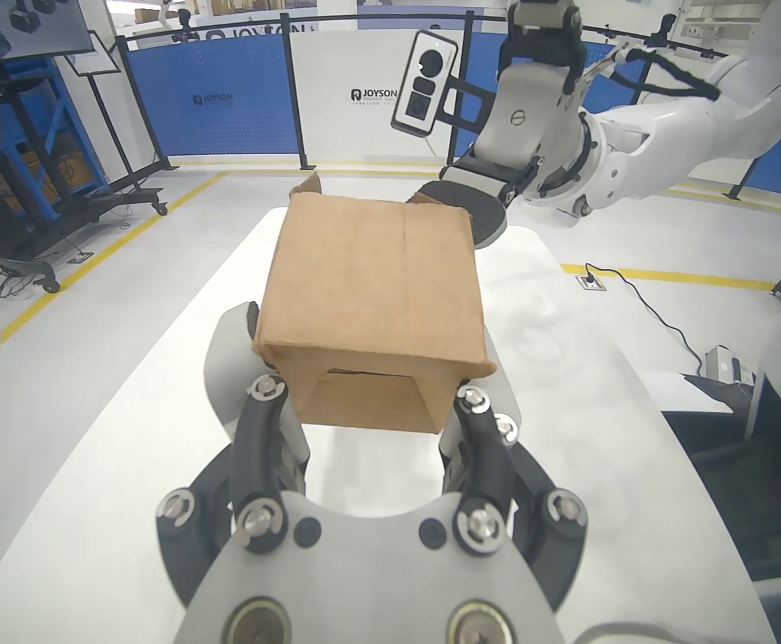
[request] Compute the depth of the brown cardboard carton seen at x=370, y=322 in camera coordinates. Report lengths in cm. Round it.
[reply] 10 cm
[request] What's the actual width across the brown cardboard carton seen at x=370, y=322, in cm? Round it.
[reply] 8 cm
